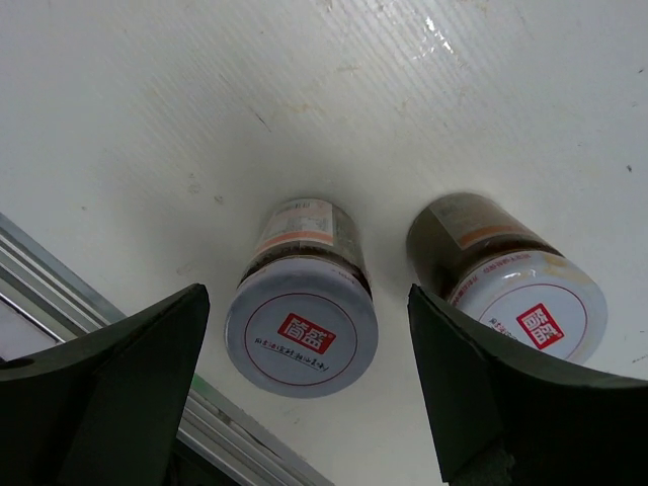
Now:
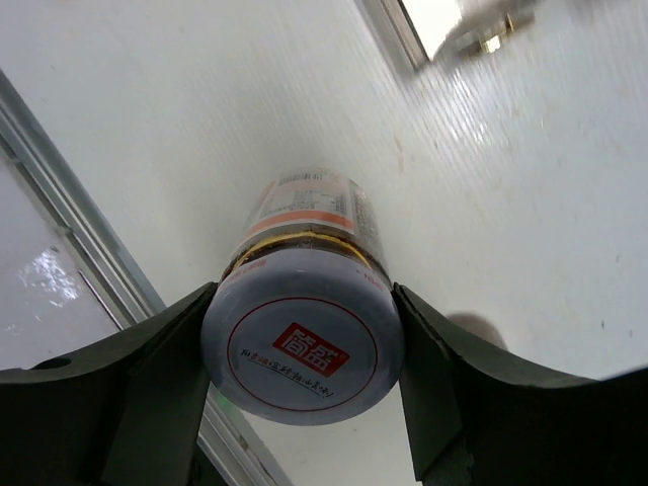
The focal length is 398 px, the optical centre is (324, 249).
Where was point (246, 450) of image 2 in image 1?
[229, 423]
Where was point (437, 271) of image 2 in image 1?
[410, 145]
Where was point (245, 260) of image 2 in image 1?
moved
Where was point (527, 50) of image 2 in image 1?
out of view
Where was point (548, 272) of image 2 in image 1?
[553, 115]
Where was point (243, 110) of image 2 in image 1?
out of view
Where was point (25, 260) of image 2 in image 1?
out of view
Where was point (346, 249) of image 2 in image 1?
moved
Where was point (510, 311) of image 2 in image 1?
[512, 178]
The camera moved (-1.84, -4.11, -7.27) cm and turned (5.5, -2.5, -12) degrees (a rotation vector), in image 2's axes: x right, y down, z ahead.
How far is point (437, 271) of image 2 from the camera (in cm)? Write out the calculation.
Match in image 1: (410, 145)
Lens distortion: small
Corrected for the turn = (410, 145) rotated by (-5.5, 2.5, 12) degrees = (442, 205)
Disparity in y = 205 - 271 = -66 px
Pixels from centre = 205 - 249 = -44 px
Depth = (focal length * move down - pixels from centre * move ahead) / disparity = (398 * (-4.11) - (-44) * (-7.27)) / (-66) = (-1635.78 - 319.88) / (-66) = -1955.66 / (-66) = 29.6 cm
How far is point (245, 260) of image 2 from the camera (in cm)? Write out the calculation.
Match in image 1: it moved, so can't triangulate
Estimated depth ≈ 12.1 cm
